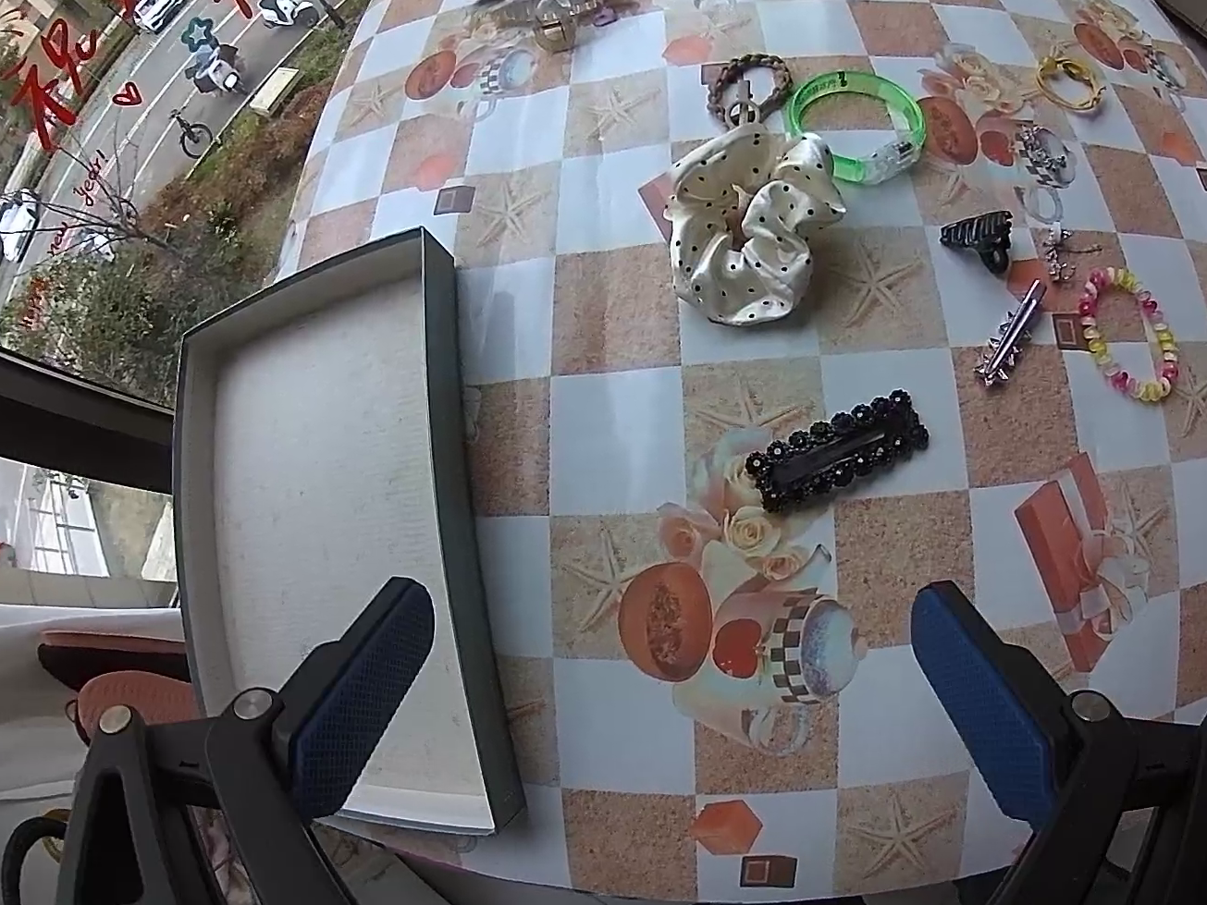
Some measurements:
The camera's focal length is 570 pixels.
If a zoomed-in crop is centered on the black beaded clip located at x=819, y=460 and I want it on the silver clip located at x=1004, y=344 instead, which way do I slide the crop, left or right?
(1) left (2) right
2
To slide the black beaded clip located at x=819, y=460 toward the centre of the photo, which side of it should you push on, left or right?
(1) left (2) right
2
